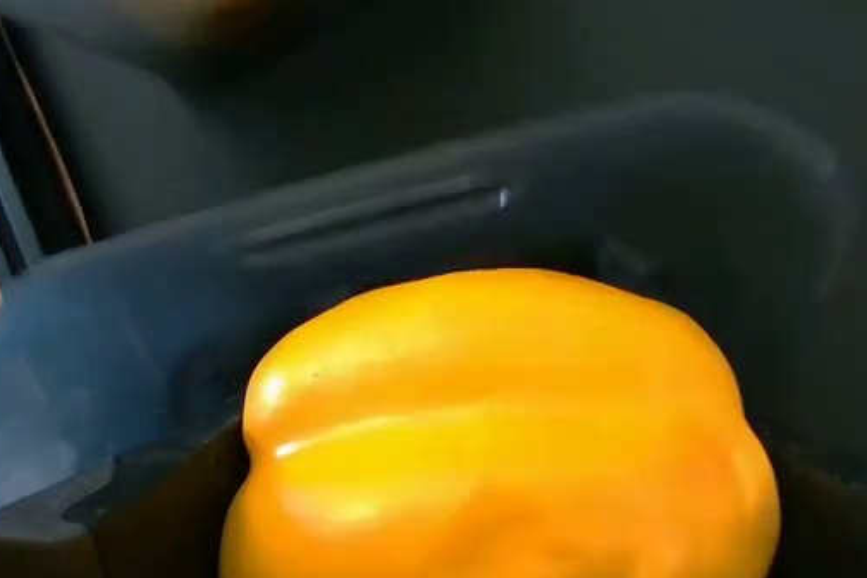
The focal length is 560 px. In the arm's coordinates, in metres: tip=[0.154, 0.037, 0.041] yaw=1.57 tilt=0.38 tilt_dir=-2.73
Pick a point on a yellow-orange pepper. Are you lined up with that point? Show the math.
Yellow-orange pepper: pixel (499, 456)
Going straight down, the gripper lands at: (470, 412)
Offset right in the picture ≈ 0.006 m
Offset up in the picture ≈ 0.003 m
Picture right, in the arm's axes = (cos(yaw), sin(yaw)) = (cos(1.57), sin(1.57)) = (0.001, 1.000)
Picture up, in the arm's axes = (-sin(yaw), cos(yaw)) = (-1.000, 0.001)
Move = offset right × picture right + offset up × picture up = 0.006 × (0.001, 1.000) + 0.003 × (-1.000, 0.001) = (-0.003, 0.006) m
Target = tip + move = (0.154, 0.037) + (-0.003, 0.006) = (0.151, 0.043) m
Length of the move = √((-0.003)² + 0.006²) = 0.007 m
Lined up (within 0.02 m)? 0.007 < 0.02, so yes
